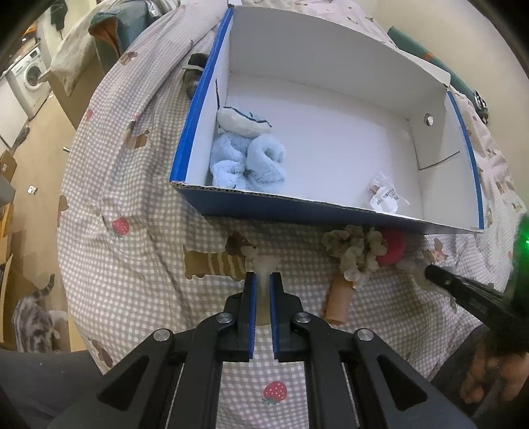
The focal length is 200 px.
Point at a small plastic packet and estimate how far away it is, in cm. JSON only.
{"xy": [384, 200], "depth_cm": 23.7}
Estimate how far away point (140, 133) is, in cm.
23.4
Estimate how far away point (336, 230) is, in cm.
21.1
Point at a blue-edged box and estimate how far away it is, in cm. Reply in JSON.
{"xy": [351, 108], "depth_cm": 26.2}
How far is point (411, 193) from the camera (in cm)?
25.9
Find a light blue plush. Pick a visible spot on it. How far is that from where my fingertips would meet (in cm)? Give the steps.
Where the fingertips would meet: at (261, 277), depth ≈ 13.1 cm
Light blue plush: at (265, 149), depth ≈ 18.5 cm
Ahead = object depth - fingertip depth = 18.5 - 13.1 = 5.4 cm
Right of the fingertips ≈ 0.3 cm
Down from the fingertips ≈ -10.7 cm
Distance = √(ahead² + right² + down²) = √(5.4² + 0.3² + (-10.7)²) = 12.0 cm
